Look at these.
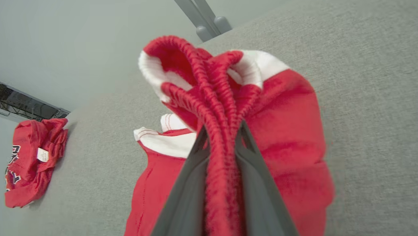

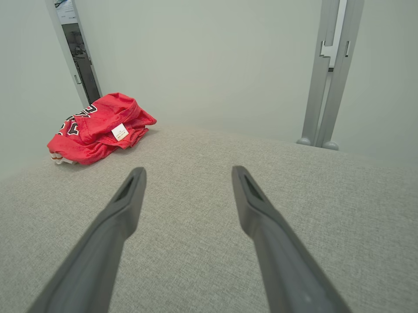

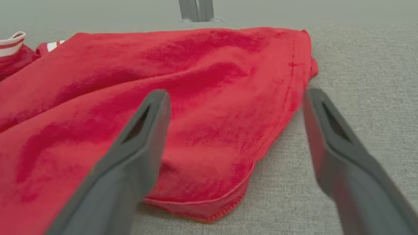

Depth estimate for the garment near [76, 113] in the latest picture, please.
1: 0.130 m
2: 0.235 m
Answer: 2
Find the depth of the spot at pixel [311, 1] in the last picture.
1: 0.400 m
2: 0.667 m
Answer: 2
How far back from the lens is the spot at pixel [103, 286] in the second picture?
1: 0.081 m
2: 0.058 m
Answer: 2
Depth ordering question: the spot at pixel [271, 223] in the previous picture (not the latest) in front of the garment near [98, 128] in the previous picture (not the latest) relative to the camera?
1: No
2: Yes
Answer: 2
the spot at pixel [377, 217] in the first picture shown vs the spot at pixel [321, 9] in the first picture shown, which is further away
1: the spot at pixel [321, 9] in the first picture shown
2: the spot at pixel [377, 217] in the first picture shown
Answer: 1
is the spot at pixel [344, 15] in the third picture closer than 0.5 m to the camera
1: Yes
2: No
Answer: 2
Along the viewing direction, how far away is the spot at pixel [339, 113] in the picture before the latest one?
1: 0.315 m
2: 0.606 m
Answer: 2
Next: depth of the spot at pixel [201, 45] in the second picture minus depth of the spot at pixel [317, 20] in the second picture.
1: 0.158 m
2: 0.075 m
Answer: 1
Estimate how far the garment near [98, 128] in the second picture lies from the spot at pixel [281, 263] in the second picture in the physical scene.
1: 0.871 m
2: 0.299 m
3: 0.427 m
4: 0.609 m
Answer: 3
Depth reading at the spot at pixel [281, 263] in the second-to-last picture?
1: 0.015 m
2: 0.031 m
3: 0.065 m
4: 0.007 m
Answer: 3
